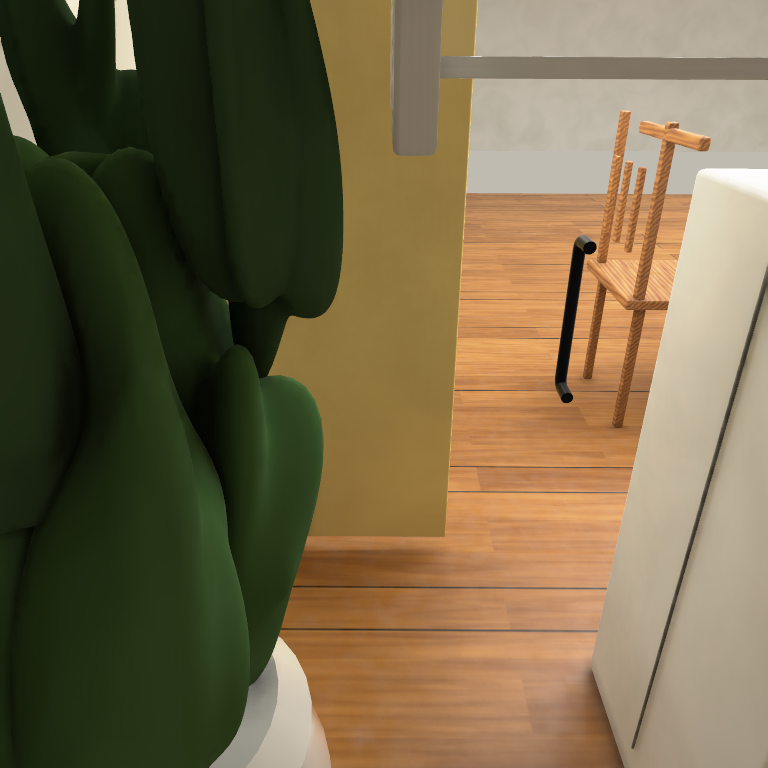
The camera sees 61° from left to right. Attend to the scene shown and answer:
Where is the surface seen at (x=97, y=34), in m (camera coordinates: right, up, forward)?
(-0.269, 0.328, 0.606)

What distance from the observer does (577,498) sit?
1.897 metres

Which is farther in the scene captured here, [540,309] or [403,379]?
[540,309]

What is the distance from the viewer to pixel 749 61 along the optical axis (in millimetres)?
640

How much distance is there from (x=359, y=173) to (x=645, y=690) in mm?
1063

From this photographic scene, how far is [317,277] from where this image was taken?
0.549 meters

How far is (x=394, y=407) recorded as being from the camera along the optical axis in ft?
4.940

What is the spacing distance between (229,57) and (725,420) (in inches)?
28.41

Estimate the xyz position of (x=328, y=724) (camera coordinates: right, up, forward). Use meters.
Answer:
(-0.108, -0.662, 1.255)

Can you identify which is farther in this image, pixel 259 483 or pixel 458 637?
pixel 458 637

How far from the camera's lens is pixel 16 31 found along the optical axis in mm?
605

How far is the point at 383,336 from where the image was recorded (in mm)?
1424

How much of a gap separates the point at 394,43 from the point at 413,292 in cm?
97.1

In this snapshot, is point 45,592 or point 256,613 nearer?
point 45,592

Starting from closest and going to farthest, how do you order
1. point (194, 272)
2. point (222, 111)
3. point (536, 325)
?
point (222, 111) → point (194, 272) → point (536, 325)

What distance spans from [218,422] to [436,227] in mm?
872

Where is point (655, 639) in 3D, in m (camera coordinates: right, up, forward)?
(0.439, -0.413, 1.043)

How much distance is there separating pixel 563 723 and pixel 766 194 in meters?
1.023

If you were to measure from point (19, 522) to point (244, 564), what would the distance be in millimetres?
237

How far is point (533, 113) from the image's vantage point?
8508mm

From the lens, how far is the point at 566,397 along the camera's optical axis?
0.848 meters

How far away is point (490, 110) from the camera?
27.867 feet

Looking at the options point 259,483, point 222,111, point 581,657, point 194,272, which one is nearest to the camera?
point 222,111
